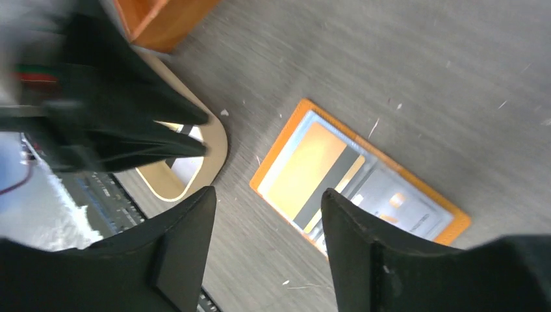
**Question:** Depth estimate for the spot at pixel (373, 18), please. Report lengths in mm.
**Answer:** About 216mm.

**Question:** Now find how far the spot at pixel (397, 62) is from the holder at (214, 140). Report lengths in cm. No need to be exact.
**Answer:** About 17cm.

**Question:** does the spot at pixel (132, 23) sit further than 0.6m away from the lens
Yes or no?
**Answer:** No.

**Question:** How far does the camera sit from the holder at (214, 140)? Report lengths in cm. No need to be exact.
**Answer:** About 28cm.

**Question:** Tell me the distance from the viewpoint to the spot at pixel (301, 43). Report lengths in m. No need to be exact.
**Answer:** About 0.25m.

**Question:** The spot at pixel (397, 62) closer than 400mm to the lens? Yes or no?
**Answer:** Yes.

